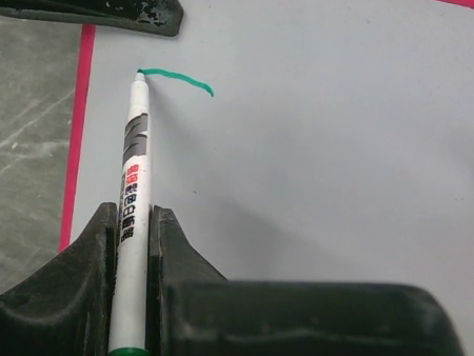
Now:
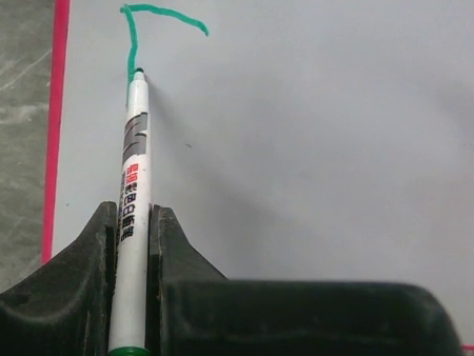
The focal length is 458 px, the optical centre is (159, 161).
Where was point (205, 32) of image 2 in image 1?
[211, 93]
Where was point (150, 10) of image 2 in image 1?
[161, 73]
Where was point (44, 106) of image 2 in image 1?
[65, 142]
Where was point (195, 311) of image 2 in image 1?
on the gripper
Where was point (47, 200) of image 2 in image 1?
[64, 235]
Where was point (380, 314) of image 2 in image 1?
on the gripper
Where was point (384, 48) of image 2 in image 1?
[375, 110]
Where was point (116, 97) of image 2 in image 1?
hidden
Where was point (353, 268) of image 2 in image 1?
hidden
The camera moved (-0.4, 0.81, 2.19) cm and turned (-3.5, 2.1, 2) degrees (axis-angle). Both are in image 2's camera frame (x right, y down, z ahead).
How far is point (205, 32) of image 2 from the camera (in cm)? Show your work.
Match in image 1: (211, 93)
Lens distortion: small
With the camera's turn undone = (211, 93) rotated by (3.5, -2.1, -2) degrees = (192, 63)
Disparity in y = 63 - 32 = 31 px
Pixels from centre = 63 - 161 = -98 px
Depth = (focal length * move down - pixels from centre * move ahead) / disparity = (458 * 0.81 - (-98) * 2.19) / 31 = (370.98 - (-214.62)) / 31 = 585.6 / 31 = 18.9 cm
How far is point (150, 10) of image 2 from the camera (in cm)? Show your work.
Match in image 1: (161, 73)
Lens distortion: small
With the camera's turn undone = (161, 73) rotated by (3.5, -2.1, -2) degrees = (141, 44)
Disparity in y = 44 - 10 = 34 px
Pixels from centre = 44 - 161 = -117 px
Depth = (focal length * move down - pixels from centre * move ahead) / disparity = (458 * 0.81 - (-117) * 2.19) / 34 = (370.98 - (-256.23)) / 34 = 627.21 / 34 = 18.4 cm
